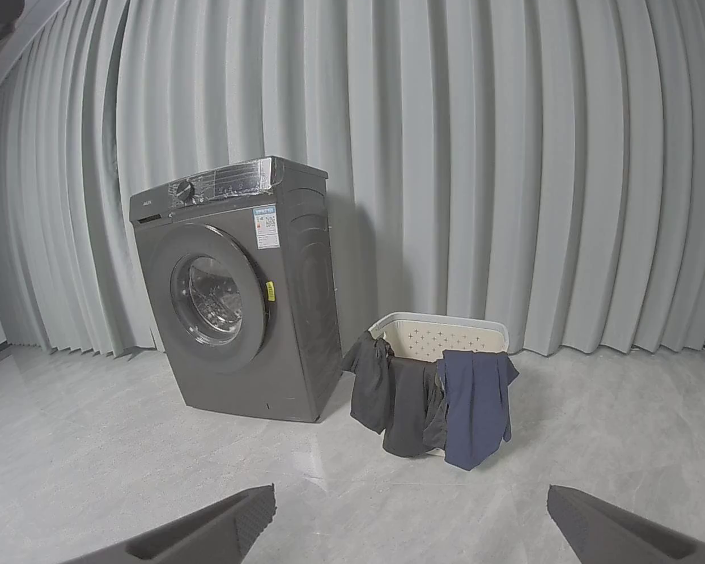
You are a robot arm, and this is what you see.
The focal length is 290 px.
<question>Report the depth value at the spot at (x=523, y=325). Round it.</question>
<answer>4 ft</answer>
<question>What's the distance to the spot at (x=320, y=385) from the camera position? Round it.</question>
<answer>3 ft</answer>
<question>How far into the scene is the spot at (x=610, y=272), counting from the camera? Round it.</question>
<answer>3 ft</answer>
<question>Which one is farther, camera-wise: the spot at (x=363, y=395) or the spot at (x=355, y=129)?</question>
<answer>the spot at (x=355, y=129)</answer>
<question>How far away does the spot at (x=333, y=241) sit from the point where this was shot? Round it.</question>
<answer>4 ft</answer>
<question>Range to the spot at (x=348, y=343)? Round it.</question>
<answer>5 ft</answer>
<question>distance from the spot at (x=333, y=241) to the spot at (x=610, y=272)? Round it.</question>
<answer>4 ft</answer>
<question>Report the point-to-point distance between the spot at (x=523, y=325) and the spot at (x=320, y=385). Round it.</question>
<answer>3 ft</answer>
